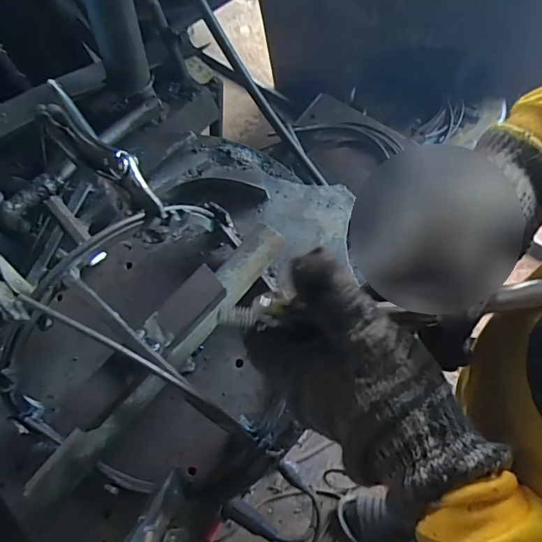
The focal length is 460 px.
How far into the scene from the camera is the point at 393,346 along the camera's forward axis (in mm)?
245

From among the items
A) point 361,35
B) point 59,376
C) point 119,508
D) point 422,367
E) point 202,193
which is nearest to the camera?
point 422,367

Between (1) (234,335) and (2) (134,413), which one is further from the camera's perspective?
(1) (234,335)

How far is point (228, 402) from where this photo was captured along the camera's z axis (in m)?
0.407

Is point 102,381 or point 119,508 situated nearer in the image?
point 102,381

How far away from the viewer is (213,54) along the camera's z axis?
1635 mm

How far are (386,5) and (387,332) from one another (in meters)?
1.091

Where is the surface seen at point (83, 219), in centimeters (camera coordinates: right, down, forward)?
(-20.2, -5.5, 50.0)

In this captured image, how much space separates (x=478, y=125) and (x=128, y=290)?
823 millimetres

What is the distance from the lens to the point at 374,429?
23.4cm

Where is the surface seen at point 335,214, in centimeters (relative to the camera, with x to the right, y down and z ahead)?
(6.5, -5.7, 46.7)

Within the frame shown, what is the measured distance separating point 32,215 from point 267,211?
0.281 metres

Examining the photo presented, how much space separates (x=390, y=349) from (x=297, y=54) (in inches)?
49.78

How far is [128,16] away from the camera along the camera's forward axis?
1.630ft

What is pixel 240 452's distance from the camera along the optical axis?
370 mm

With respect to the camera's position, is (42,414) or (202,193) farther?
(202,193)

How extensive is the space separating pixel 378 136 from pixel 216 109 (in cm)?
34.7

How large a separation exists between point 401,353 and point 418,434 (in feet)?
0.132

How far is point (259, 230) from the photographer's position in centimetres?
41.9

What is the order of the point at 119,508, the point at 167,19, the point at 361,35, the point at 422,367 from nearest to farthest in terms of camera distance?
the point at 422,367 < the point at 119,508 < the point at 167,19 < the point at 361,35

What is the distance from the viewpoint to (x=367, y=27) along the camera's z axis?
3.816ft

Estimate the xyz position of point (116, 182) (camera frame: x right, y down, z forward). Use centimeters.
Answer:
(-13.5, -7.8, 40.8)

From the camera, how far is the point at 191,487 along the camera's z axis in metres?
0.362
